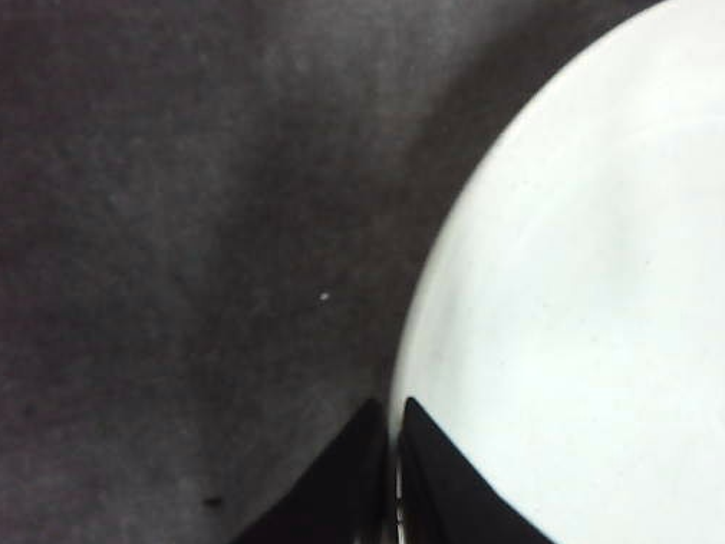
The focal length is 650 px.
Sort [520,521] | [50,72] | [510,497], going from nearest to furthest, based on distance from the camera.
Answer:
[520,521] < [50,72] < [510,497]

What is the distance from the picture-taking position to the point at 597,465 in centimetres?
15.4

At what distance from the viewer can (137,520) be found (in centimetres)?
13.4

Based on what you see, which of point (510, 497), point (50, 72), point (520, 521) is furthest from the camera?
point (510, 497)

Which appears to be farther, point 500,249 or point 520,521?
point 500,249

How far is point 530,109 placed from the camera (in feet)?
0.415

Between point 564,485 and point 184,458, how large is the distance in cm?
8.6

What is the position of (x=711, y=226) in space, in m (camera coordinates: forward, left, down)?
(0.159, -0.087, -0.011)

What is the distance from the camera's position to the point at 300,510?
3.30 inches

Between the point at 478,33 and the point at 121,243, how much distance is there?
8.9 cm

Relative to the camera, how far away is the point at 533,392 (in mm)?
148

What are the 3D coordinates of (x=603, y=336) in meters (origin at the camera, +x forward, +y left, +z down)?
(0.153, -0.057, 0.015)

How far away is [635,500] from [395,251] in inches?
3.34

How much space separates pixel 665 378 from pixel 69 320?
13.5cm

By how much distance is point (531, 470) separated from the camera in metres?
0.149

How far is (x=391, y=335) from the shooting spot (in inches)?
5.68

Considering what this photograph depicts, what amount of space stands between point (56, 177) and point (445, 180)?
0.079 metres

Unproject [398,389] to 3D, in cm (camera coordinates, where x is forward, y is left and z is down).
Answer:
(13.2, -0.7, 2.4)

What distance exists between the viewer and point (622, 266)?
15.4 centimetres

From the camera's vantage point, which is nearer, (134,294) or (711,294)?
(134,294)

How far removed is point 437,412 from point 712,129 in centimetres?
9.6

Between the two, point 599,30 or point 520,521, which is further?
point 599,30

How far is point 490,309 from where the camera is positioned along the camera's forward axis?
143 mm
